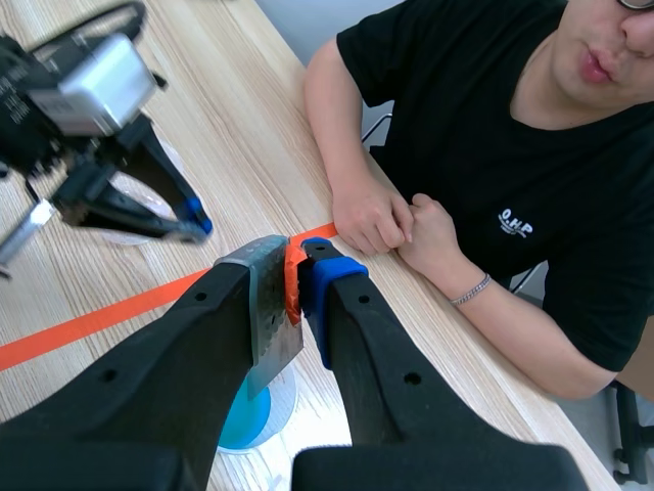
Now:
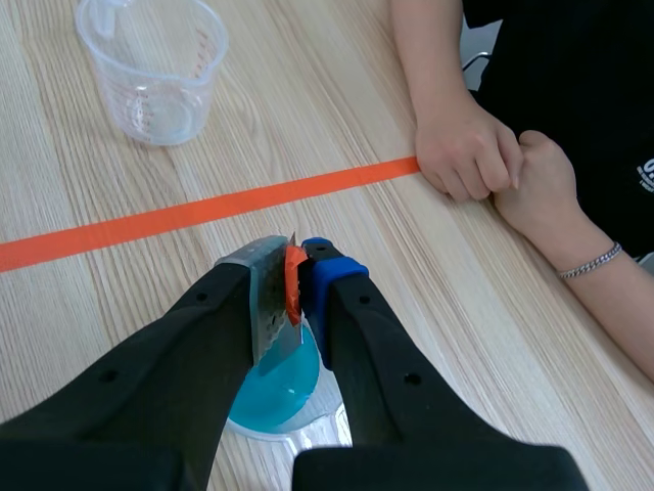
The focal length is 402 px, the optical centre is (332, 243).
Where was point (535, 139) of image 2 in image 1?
[423, 201]
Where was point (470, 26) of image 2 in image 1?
[369, 105]
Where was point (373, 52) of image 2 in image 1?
[294, 138]
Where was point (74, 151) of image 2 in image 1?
[64, 257]
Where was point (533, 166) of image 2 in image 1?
[421, 223]
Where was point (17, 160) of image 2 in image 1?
[22, 271]
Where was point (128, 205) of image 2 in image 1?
[112, 294]
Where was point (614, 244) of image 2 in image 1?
[485, 276]
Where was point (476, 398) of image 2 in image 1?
hidden
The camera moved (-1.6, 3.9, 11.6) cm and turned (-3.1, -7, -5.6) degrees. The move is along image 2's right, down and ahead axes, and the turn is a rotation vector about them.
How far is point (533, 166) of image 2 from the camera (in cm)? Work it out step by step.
In image 1: (421, 223)
Lens distortion: small
Corrected for the turn = (421, 223) rotated by (3.1, 7, 5.6) degrees = (477, 212)
Parallax in x = 477 - 533 = -56 px
Pixels from centre = 477 - 332 = 145 px
Depth = (focal length · move right - pixels from centre · move ahead) / parallax = (402 · (-1.6) - 145 · 11.6) / (-56) = (-643.2 - 1682) / (-56) = -2325.2 / (-56) = 41.5 cm
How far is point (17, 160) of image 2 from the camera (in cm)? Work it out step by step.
In image 1: (22, 271)
Lens distortion: too large to triangulate
Depth ≈ 28.0 cm
